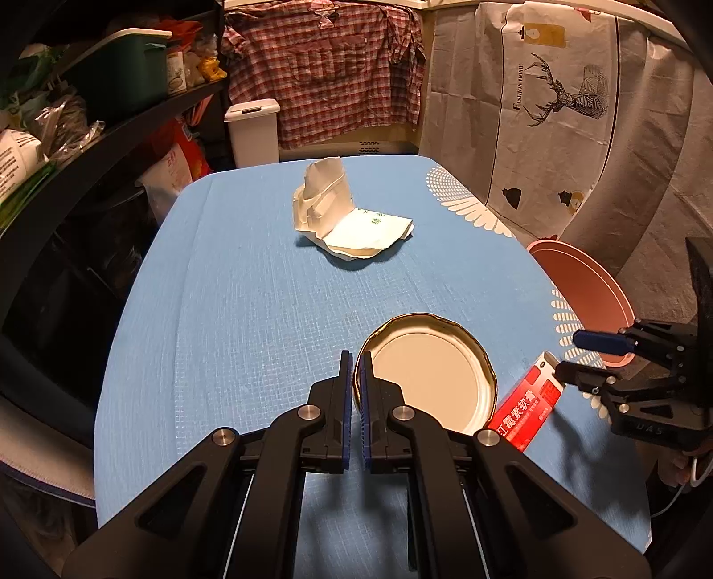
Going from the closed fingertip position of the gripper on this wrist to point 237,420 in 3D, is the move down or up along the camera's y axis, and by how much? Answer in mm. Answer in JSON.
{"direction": "down", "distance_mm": 53}

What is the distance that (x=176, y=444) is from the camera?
0.138 meters

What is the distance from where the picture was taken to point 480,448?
60 millimetres

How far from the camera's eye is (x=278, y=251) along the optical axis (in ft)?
0.899

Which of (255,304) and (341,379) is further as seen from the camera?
(255,304)

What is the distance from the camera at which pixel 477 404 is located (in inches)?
5.09

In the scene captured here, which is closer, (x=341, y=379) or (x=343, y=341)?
(x=341, y=379)

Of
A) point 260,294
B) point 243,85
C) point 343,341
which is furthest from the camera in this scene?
point 243,85

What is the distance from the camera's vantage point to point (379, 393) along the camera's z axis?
0.093 m

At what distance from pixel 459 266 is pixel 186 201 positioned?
389mm

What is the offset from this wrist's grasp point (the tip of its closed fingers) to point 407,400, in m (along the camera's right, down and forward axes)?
(0.025, 0.020, -0.002)

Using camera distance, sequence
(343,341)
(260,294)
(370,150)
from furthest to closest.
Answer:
(370,150) > (260,294) > (343,341)

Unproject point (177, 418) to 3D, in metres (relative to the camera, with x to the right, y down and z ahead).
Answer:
(-0.129, 0.093, 0.150)

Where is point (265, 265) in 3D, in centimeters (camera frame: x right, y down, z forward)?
(-9.0, -2.4, 25.8)

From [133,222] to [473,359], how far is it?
562 mm

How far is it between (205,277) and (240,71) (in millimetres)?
1019

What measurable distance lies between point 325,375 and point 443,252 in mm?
183

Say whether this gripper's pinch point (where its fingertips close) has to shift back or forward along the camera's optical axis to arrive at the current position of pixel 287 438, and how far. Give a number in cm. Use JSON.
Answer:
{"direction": "back", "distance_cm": 6.5}

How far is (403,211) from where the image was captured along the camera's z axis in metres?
0.337

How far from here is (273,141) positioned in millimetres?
849

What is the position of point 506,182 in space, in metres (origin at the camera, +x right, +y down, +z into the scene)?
(0.397, -0.287, 0.612)

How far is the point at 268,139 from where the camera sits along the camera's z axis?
2.729 feet

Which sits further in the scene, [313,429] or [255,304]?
[255,304]

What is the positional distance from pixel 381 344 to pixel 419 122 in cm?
119.9

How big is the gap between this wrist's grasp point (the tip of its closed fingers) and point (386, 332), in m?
0.025

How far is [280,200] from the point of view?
342 millimetres

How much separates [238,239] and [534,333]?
12.74 inches
